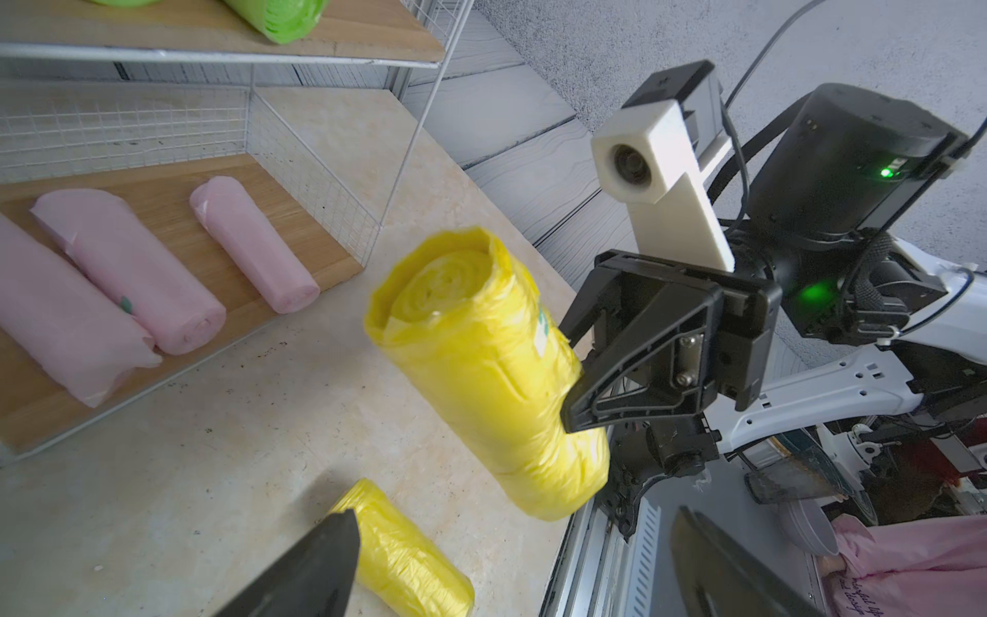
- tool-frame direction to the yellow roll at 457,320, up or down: up
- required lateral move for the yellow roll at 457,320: left
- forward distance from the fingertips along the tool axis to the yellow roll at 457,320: 2.5 cm
